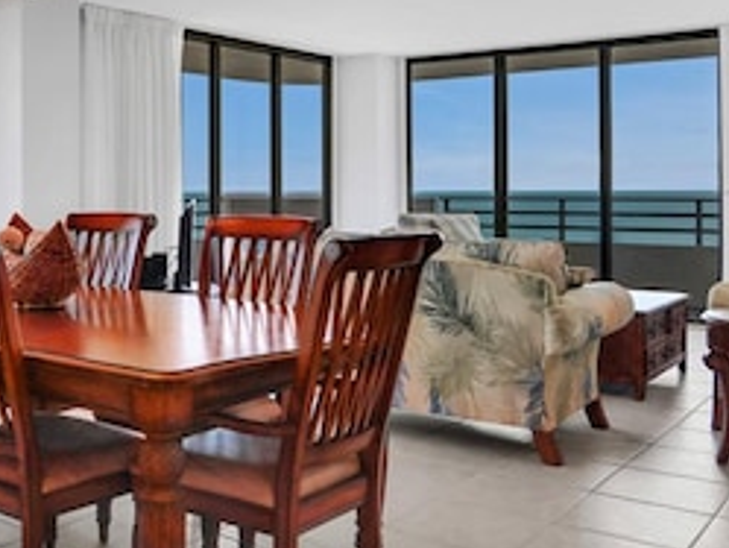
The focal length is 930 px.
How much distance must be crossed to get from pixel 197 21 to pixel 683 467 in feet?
14.5

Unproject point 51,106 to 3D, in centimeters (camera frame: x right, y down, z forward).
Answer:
(-191, -102, 542)

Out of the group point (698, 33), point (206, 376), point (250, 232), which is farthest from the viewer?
point (698, 33)

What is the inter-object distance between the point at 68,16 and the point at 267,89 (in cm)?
278

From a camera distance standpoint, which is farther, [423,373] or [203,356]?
[423,373]

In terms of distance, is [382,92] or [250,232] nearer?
[250,232]

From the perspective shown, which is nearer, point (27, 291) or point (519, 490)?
point (27, 291)

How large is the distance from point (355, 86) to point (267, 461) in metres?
7.09

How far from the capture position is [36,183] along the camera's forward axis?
532 centimetres

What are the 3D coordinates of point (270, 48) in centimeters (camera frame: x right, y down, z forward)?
(-82, -196, 801)

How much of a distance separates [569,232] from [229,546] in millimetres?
6325

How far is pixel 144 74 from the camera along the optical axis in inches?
249

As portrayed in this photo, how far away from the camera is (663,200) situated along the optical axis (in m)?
8.71

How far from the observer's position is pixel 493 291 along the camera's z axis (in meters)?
3.95

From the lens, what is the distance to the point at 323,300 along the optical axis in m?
1.99

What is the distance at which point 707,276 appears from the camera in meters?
8.54

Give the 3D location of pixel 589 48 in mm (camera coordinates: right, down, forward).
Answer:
(1812, -1913, 8311)

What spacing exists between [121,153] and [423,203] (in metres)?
3.87

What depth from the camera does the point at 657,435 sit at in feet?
14.9

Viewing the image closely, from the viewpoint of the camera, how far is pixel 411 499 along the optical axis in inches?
136

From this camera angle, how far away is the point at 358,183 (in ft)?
29.6

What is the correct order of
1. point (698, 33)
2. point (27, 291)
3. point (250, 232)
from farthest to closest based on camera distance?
point (698, 33), point (250, 232), point (27, 291)

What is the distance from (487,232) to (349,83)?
1863 millimetres
